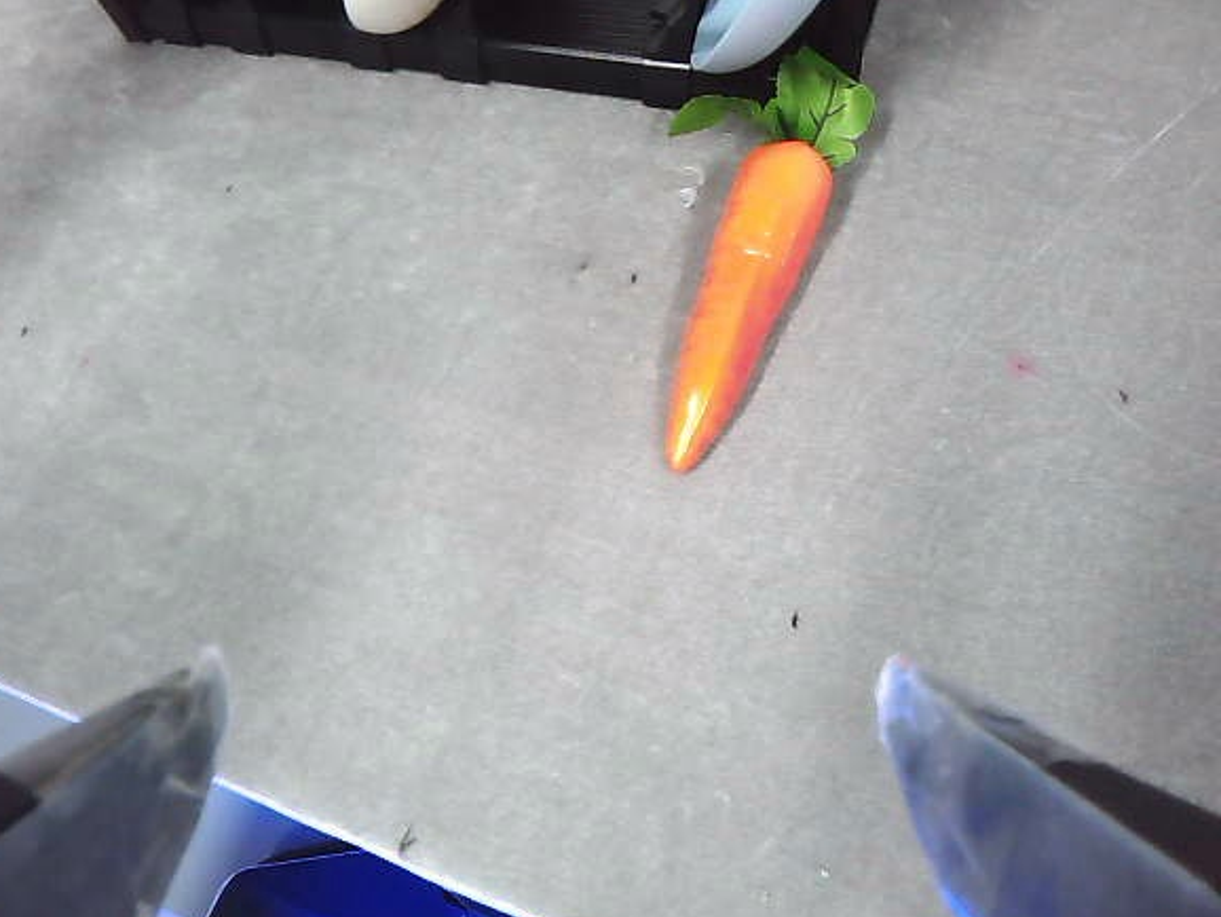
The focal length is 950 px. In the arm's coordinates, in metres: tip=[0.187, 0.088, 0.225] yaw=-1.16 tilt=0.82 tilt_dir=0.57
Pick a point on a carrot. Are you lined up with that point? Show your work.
Carrot: pixel (814, 117)
Spot straight below the gripper: (654, 838)
Offset right in the picture ≈ 0.076 m
Offset up in the picture ≈ 0.277 m
Picture right, in the arm's axes = (cos(yaw), sin(yaw)) = (cos(-1.16), sin(-1.16)) = (0.399, -0.917)
Picture up, in the arm's axes = (-sin(yaw), cos(yaw)) = (0.917, 0.399)
Move = offset right · picture right + offset up · picture up = 0.076 · (0.399, -0.917) + 0.277 · (0.917, 0.399) = (0.284, 0.041) m
Target = tip + move = (0.187, 0.088) + (0.284, 0.041) = (0.471, 0.129) m
Length of the move = √(0.284² + 0.041²) = 0.287 m
Lined up (within 0.02 m)? 0.287 ≥ 0.02, so no
